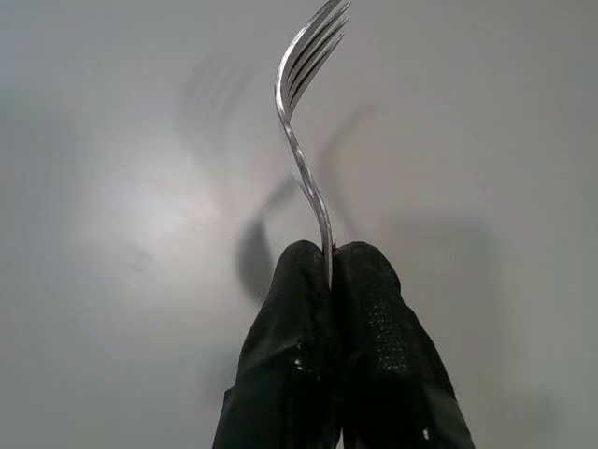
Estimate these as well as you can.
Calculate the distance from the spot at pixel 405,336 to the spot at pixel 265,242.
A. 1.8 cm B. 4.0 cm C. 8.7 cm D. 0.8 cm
C.
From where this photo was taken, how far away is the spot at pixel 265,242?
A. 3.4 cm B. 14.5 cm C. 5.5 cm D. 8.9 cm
B.
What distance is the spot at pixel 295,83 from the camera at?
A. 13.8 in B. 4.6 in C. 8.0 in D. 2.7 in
B.
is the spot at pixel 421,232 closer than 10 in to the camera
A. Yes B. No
A.
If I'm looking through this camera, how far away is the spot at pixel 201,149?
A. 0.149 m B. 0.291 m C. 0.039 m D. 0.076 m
A.
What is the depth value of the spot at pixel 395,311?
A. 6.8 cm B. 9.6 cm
A.
